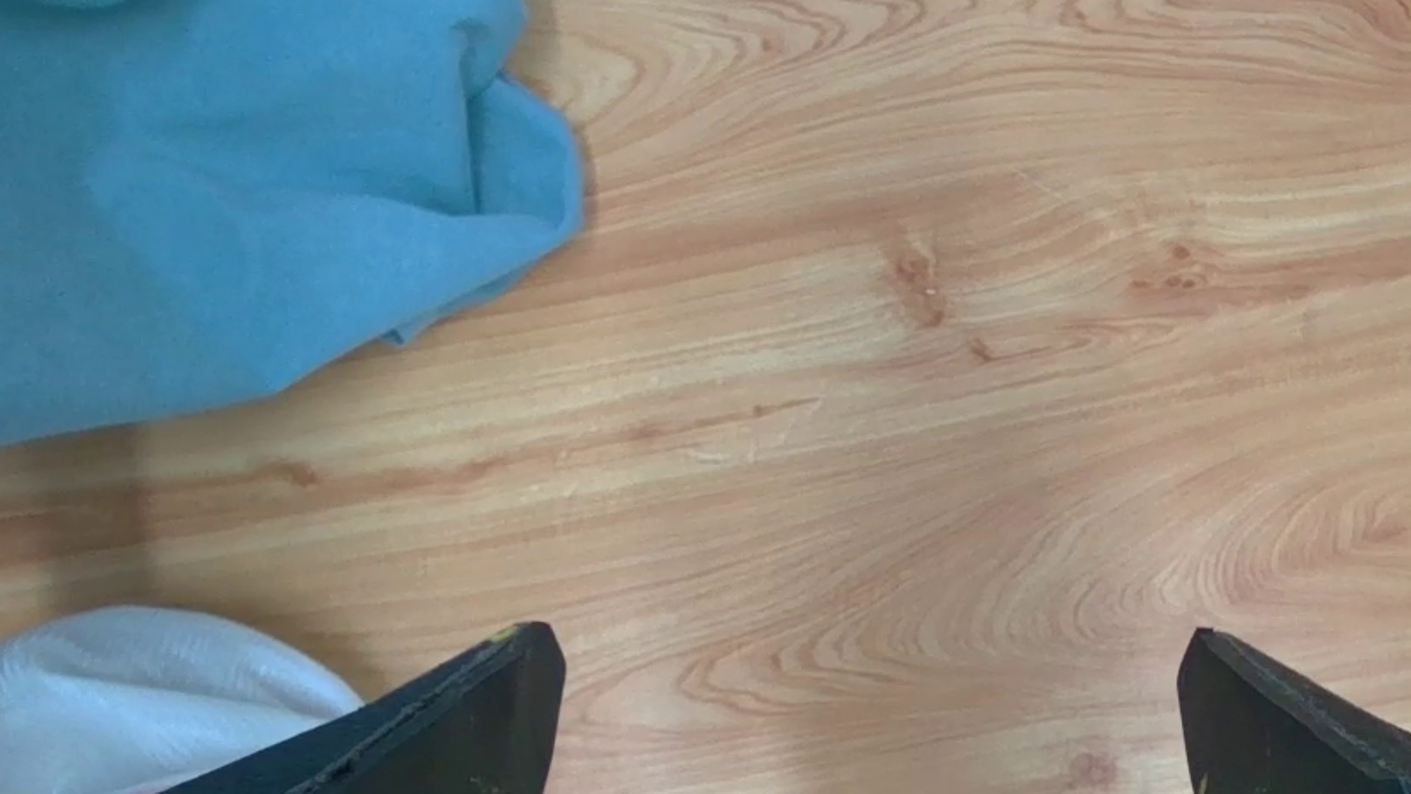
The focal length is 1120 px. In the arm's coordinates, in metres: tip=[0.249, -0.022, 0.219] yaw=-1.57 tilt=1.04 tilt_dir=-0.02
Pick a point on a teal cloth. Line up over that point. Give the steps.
Teal cloth: at (157, 152)
Going straight down, the gripper lands at: (844, 692)
Error right in the image ~ -0.192 m
Error up in the image ~ 0.142 m
Image right, in the arm's axes = (cos(yaw), sin(yaw)) = (cos(-1.57), sin(-1.57)) = (0.001, -1.000)
Image up, in the arm's axes = (-sin(yaw), cos(yaw)) = (1.000, 0.001)
Move = error right * image right + error up * image up = -0.192 * (0.001, -1.000) + 0.142 * (1.000, 0.001) = (0.142, 0.192) m
Target = tip + move = (0.249, -0.022) + (0.142, 0.192) = (0.391, 0.170) m
Length of the move = sqrt(0.142**2 + 0.192**2) = 0.239 m
Lined up already (within 0.02 m)? 0.239 >= 0.02, so no
